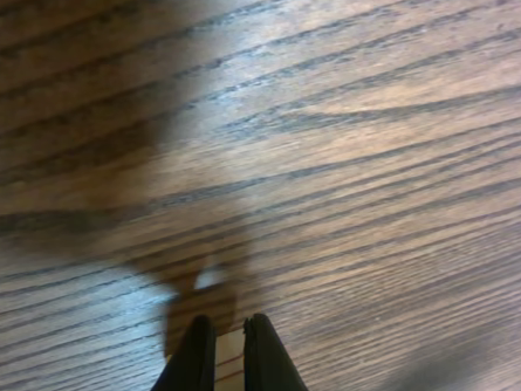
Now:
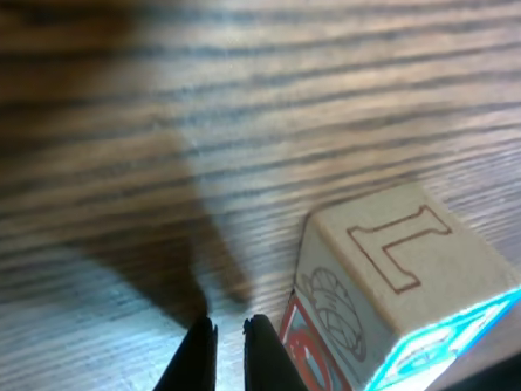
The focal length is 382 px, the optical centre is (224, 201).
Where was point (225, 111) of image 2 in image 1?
[58, 314]
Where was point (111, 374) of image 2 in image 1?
out of view
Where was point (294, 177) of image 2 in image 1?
[132, 337]
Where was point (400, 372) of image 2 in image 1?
out of view
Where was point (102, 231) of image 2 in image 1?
[8, 382]
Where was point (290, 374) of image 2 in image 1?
on the gripper
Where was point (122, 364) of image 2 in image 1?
out of view
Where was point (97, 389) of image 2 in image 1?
out of view
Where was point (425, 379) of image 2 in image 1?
out of view
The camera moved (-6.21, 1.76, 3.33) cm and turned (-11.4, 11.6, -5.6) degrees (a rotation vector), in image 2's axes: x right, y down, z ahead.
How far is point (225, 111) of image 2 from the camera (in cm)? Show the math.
Match in image 1: (58, 314)
Lens distortion: small
With the camera's turn undone = (58, 314) rotated by (11.4, -11.6, 5.6) degrees = (-44, 222)
Shift in x = -44 - 225 = -269 px
Pixels from centre = -44 - 224 = -268 px
Depth = (focal length · move right - pixels from centre · move ahead) / shift = (382 · (-6.21) - (-268) · 3.33) / (-269) = (-2372.22 - (-892.44)) / (-269) = -1479.78 / (-269) = 5.5 cm
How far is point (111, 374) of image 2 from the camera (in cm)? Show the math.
Match in image 1: out of view, so can't triangulate
Depth by eye ≈ 9.5 cm
